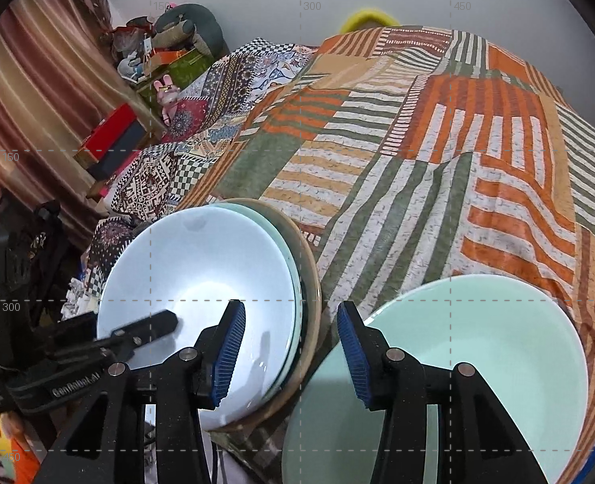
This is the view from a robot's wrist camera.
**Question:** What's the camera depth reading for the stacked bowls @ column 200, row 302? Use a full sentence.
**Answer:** The z-distance from the camera to the stacked bowls @ column 200, row 302 is 17.4 centimeters.

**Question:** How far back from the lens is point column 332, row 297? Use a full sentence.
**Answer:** In camera coordinates, point column 332, row 297 has a depth of 16.6 centimeters.

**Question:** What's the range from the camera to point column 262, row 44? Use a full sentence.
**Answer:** Looking through the camera, point column 262, row 44 is about 70.0 centimeters away.

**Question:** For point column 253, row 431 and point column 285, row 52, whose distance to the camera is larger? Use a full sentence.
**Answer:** Of the two, point column 253, row 431 and point column 285, row 52, the farther is point column 285, row 52.

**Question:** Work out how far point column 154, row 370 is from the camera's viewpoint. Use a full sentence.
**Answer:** Point column 154, row 370 sits 6.7 centimeters from the camera.

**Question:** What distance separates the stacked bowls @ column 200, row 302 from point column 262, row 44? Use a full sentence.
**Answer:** The actual distance between the stacked bowls @ column 200, row 302 and point column 262, row 44 is close to 94.3 centimeters.

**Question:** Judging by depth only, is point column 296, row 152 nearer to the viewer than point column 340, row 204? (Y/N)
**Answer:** N

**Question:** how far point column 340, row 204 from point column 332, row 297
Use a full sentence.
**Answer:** Point column 340, row 204 and point column 332, row 297 are 7.7 centimeters apart.

